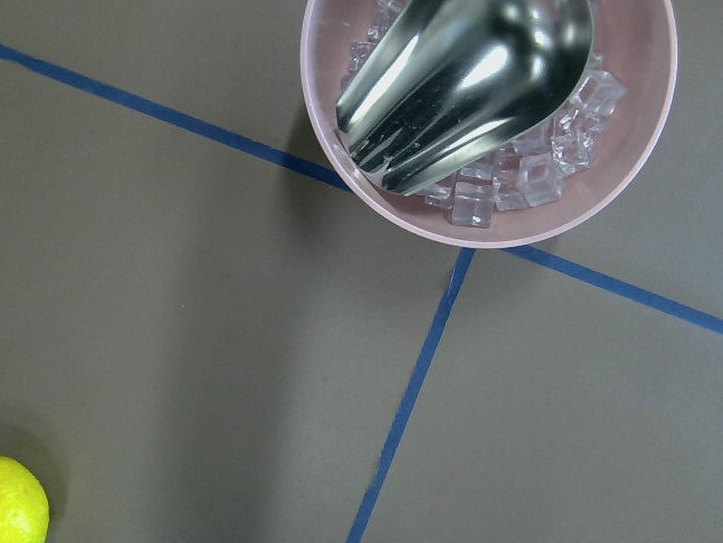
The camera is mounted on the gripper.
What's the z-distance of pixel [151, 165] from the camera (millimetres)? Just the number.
380
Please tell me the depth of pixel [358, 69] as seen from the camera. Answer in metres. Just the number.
0.324
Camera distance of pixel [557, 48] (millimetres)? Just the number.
283
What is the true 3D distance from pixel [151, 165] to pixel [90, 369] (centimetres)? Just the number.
15.8
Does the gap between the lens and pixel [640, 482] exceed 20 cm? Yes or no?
Yes.
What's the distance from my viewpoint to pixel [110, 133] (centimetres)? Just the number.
37.8
